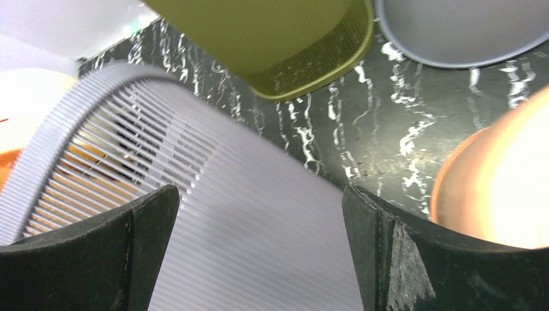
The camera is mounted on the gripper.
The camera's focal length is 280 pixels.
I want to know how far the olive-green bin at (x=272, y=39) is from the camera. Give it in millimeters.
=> 358 mm
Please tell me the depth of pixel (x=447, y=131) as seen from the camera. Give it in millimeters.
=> 379 mm
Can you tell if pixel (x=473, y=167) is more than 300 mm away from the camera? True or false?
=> false
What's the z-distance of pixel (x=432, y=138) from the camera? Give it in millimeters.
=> 387 mm
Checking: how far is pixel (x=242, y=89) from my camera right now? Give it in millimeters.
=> 553 mm
